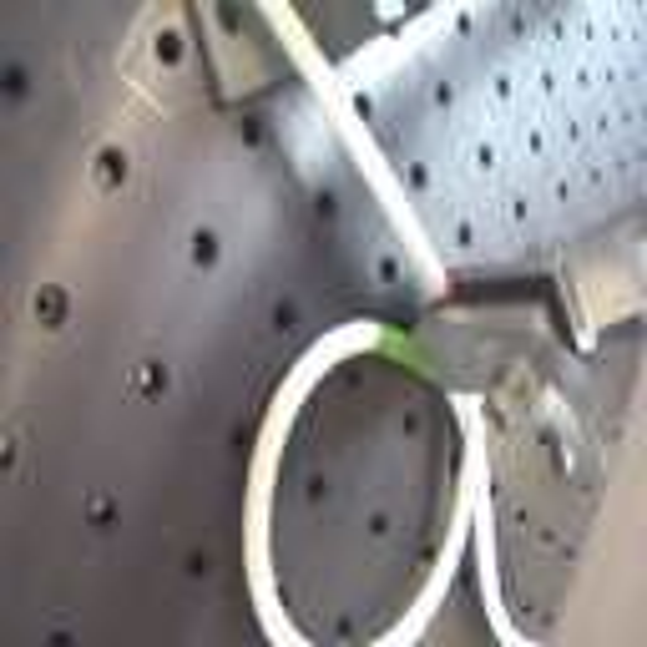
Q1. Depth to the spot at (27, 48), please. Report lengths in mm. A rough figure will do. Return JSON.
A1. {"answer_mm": 88}

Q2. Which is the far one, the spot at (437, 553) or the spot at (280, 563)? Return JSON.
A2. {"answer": "spot at (437, 553)"}

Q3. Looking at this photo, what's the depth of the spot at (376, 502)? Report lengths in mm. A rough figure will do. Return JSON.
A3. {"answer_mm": 147}

